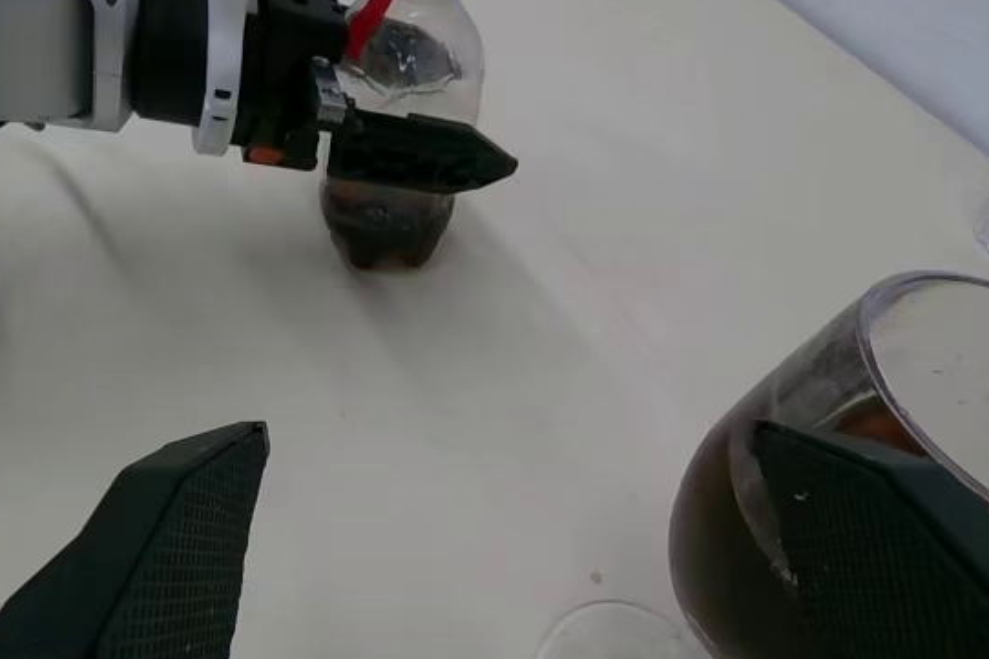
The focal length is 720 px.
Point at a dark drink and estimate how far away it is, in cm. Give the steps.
Location: (389, 232)
Edges: (326, 220), (441, 237)
Apparent span = √((441 − 326)² + (237 − 220)²) = 116 px
Actual span ≈ 5.6 cm
Depth = focal length × actual span ÷ apparent span = 720 × 5.6 ÷ 116 = 34.8 cm
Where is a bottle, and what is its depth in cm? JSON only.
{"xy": [435, 70], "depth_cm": 28.0}
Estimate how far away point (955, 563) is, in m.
0.066
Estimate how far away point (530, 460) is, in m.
0.302
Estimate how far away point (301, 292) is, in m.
0.335
